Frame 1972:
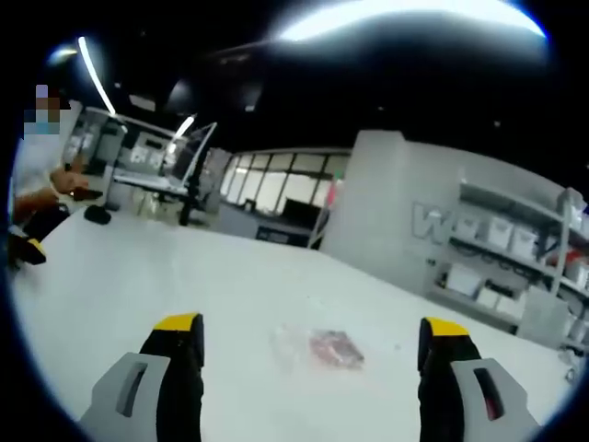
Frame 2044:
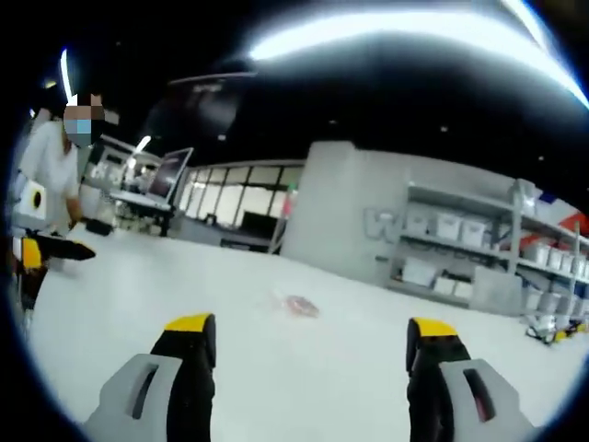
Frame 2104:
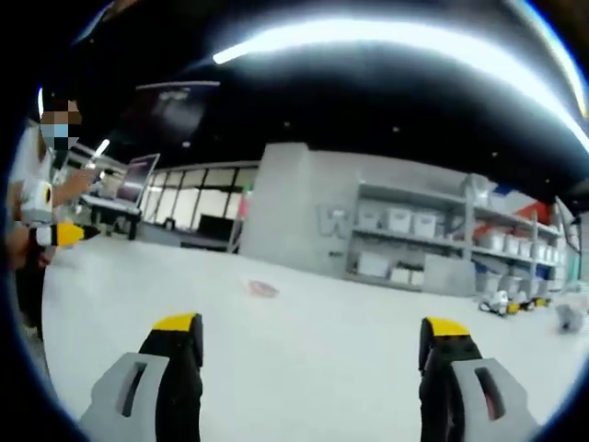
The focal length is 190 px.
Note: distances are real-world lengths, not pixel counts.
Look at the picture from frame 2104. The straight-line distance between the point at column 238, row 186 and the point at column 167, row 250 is 3.661 metres.
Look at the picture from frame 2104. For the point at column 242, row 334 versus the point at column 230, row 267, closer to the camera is the point at column 242, row 334.
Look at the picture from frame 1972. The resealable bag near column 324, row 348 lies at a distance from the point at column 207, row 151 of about 0.785 metres.
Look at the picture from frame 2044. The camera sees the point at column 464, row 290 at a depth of 1.620 metres.
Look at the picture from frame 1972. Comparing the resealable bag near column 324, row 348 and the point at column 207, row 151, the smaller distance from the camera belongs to the resealable bag near column 324, row 348.
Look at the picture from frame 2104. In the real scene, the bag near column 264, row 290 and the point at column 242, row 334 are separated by 0.225 metres, point to point.
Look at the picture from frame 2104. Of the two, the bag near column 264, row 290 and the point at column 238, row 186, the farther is the point at column 238, row 186.
